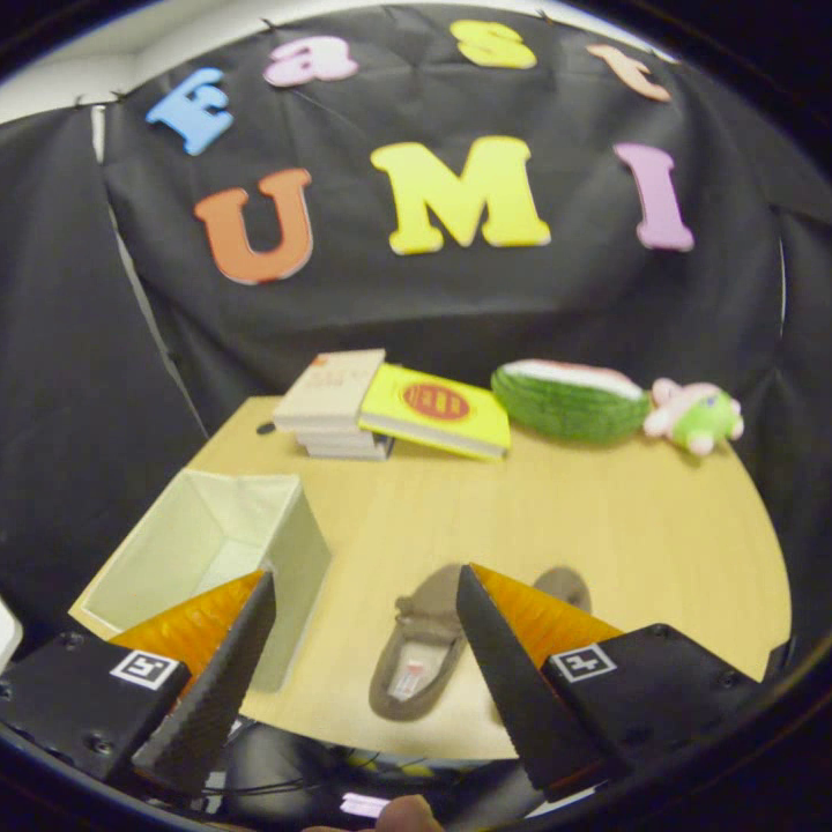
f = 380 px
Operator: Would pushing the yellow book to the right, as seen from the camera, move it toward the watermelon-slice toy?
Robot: Yes
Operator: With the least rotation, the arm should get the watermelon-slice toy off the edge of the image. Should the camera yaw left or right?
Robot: Left
